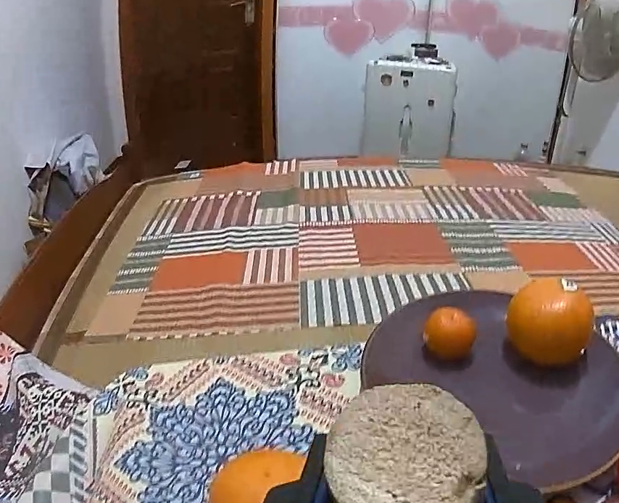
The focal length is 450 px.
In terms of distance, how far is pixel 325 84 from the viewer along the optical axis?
6.574ft

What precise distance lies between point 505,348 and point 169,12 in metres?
2.675

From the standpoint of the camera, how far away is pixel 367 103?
1717 mm

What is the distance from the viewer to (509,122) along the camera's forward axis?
206.5cm

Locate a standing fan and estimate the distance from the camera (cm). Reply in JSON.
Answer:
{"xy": [603, 38], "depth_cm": 136.5}

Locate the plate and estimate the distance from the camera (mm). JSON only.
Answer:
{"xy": [558, 419], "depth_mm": 243}

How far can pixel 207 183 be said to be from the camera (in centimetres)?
122.2

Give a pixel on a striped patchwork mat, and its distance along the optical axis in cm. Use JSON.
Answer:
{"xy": [377, 245], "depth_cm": 85.5}

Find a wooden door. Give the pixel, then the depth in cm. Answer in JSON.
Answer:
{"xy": [196, 13], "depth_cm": 229.1}

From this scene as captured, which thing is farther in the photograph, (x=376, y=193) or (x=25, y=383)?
(x=376, y=193)

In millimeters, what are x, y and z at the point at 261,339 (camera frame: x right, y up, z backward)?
(-71, -124, -635)

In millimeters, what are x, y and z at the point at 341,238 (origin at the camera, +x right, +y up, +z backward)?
(62, 27, -891)

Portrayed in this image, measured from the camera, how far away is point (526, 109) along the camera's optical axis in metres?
2.029

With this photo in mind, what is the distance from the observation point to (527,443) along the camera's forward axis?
0.752 ft

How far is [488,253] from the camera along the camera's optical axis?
2.700ft

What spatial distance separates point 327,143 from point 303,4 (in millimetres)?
698

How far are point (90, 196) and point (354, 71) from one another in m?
1.417

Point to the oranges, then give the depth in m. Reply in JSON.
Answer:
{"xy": [551, 321], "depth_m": 0.266}

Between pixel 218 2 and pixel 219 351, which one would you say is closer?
pixel 219 351

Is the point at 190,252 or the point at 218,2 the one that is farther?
the point at 218,2

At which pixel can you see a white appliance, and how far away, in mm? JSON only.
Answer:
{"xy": [409, 107], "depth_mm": 1690}

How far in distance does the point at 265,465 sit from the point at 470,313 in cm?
21.2

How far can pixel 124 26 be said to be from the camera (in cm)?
227.9
